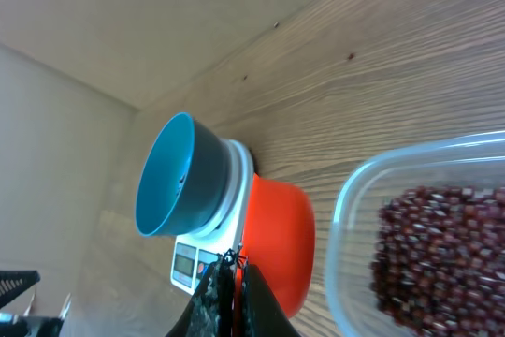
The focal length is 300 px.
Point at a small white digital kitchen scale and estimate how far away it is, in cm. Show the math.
Location: (208, 241)
Edge pixels: (185, 290), (248, 151)
Apparent span = √((248 − 185)² + (290 − 151)²) = 153 px
True span ≈ 21.3 cm
Depth = focal length × true span ÷ apparent span = 300 × 21.3 ÷ 153 = 41.8 cm
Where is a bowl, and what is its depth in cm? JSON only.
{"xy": [492, 159], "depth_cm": 14.7}
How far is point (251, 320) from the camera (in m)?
0.06
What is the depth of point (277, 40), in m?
0.48
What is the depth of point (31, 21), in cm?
71.6
